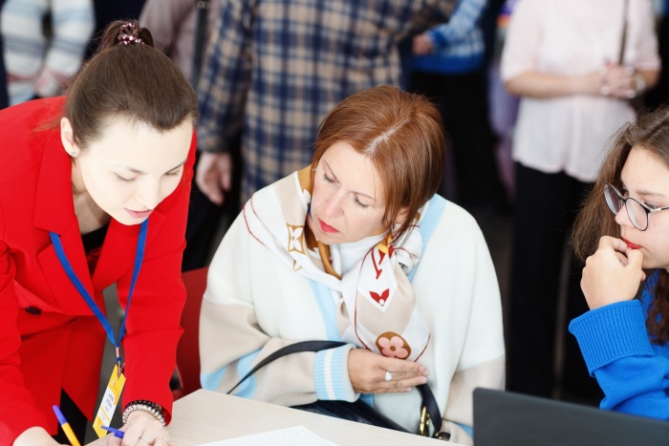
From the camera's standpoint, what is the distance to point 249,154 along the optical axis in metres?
2.91

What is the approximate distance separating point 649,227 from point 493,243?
3.68 metres

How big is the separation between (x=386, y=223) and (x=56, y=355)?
2.07 ft

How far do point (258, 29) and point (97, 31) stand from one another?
106cm

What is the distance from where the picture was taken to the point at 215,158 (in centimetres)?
303

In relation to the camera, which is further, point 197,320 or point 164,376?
point 197,320

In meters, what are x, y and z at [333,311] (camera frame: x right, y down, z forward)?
(0.00, 0.17, 1.91)

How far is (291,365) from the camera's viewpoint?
6.07 ft

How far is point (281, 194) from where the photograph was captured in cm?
194

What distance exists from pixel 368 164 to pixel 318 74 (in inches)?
40.2

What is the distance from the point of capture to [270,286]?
1.91m

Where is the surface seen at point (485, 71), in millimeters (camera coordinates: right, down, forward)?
(793, -796, 5304)

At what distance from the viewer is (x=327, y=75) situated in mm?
2764

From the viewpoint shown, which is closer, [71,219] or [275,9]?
[71,219]

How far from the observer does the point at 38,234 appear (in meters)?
1.57

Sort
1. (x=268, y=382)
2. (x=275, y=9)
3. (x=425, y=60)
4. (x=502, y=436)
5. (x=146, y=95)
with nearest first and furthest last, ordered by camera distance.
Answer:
(x=502, y=436) < (x=146, y=95) < (x=268, y=382) < (x=275, y=9) < (x=425, y=60)

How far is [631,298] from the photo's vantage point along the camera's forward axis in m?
1.58

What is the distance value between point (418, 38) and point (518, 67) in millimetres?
1261

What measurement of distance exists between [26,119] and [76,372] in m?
0.52

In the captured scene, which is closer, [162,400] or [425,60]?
[162,400]

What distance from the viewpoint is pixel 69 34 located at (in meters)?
3.13

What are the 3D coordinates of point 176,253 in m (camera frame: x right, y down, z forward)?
(-0.27, 0.05, 1.74)

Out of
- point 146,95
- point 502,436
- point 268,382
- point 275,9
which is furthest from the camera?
point 275,9
